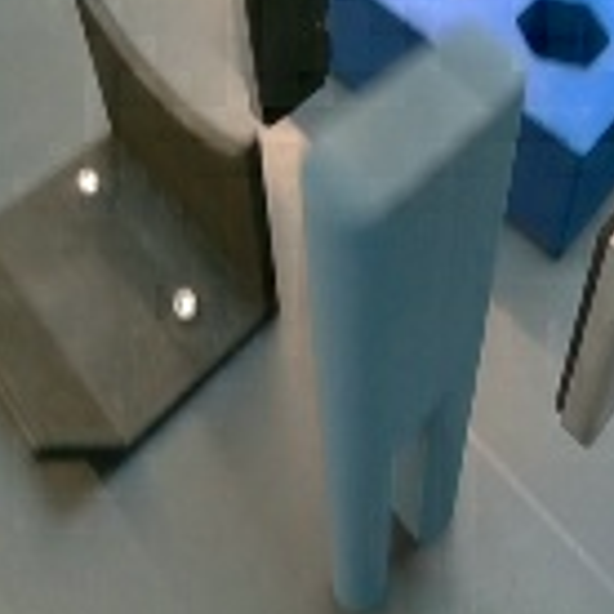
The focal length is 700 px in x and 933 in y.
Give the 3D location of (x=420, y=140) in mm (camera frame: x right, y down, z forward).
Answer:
(22, -24, 133)

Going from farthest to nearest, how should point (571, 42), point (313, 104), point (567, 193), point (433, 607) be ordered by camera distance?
point (313, 104) → point (571, 42) → point (567, 193) → point (433, 607)

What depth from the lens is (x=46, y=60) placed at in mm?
399

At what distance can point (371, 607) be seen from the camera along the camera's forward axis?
0.24 meters

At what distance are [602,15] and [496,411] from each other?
0.15 meters

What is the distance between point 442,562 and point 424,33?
6.92 inches

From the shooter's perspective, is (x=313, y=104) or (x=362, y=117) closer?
(x=362, y=117)

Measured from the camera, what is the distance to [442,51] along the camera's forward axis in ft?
0.48

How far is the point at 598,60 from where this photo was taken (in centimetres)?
29.9

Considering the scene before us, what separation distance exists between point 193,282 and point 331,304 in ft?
0.58

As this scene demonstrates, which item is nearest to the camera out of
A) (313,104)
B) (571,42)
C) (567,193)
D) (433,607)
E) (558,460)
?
(433,607)

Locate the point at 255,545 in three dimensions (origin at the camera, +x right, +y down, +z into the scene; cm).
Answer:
(-1.8, 6.6, 25.7)

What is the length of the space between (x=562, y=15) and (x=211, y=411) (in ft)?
0.71

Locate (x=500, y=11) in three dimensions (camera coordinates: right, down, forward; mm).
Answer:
(90, -103, 317)

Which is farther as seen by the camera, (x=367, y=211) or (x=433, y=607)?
(x=433, y=607)

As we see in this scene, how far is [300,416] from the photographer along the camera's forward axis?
0.28 metres

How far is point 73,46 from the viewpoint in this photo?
403 mm

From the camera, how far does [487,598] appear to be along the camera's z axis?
239 millimetres

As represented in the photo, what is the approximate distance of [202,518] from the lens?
26.3 cm

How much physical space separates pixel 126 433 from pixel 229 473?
0.04 m

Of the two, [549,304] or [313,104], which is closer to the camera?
[549,304]

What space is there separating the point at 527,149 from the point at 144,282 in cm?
17.1

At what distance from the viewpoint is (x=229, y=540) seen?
0.26 meters
